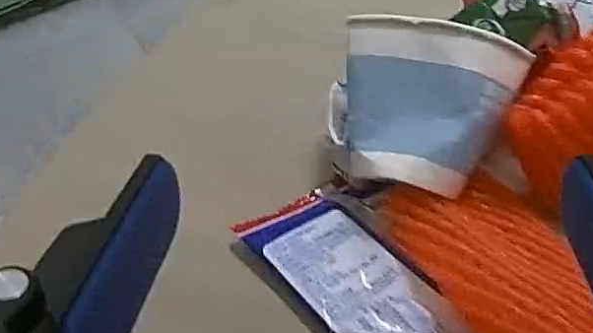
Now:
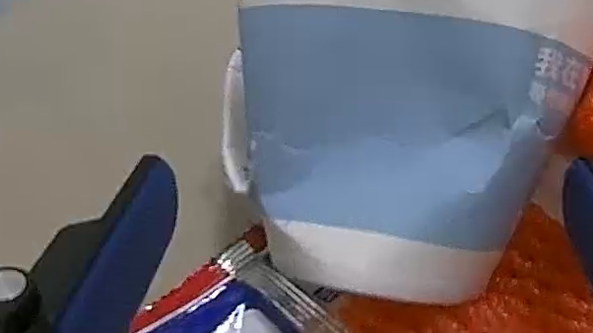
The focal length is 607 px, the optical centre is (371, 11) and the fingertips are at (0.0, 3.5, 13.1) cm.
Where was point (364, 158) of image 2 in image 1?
[403, 124]
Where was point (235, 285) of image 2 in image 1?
[326, 200]
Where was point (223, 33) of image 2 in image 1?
[317, 74]
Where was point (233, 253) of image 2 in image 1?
[323, 189]
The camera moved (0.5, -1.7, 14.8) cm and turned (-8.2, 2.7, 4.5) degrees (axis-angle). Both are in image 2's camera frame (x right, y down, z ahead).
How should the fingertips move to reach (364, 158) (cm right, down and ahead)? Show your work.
Same point in image 1: (403, 124)
Lens distortion: small
With the camera's turn undone = (403, 124) rotated by (8.2, -2.7, -4.5) degrees = (379, 34)
Shift in y = 34 - 158 = -124 px
Pixels from centre = 34 - 11 = 23 px
Depth = (focal length · move down - pixels from centre · move ahead) / shift = (607 · (-1.7) - 23 · 14.8) / (-124) = (-1031.9 - 340.4) / (-124) = -1372.3 / (-124) = 11.1 cm
Right of the camera = (x - centre x) · depth / focal length = (364 - 371) · 11.1 / 607 = -0.1 cm
Down from the camera = (y - centre y) · depth / focal length = (158 - 11) · 11.1 / 607 = 2.7 cm
From the fingertips = (right, down, depth) - fingertips = (-0.1, 2.7, 11.1) - (0.0, 3.5, 13.1) = (-0.1, -0.8, -2.0) cm
Would closing now pinch that exact spot? maybe
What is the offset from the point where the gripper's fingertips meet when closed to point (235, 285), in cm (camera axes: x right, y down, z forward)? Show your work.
Same point in image 1: (326, 200)
Lens distortion: too large to triangulate
Depth ≈ 13.6 cm
Right of the camera ≈ -3.3 cm
Down from the camera ≈ 6.7 cm
From the fingertips = (right, down, depth) - fingertips = (-3.3, 6.7, 13.6) - (0.0, 3.5, 13.1) = (-3.3, 3.2, 0.5) cm
Would closing now pinch that exact spot? no
